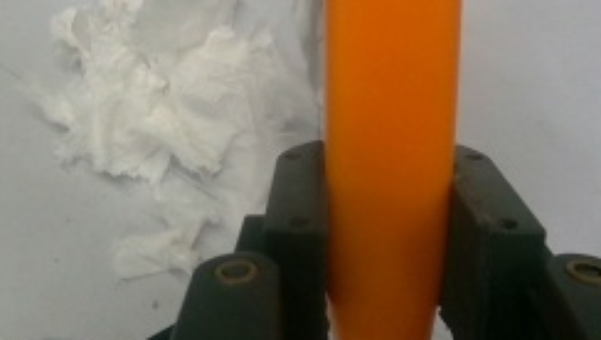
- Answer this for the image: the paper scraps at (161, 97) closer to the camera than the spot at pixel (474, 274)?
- no
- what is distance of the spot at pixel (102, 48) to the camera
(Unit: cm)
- 24.6 centimetres
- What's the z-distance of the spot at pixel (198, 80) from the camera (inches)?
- 9.1 inches
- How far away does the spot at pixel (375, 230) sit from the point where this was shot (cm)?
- 8.9 centimetres
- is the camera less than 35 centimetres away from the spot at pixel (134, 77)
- yes
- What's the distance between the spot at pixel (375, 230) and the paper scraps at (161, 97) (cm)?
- 16.7 centimetres
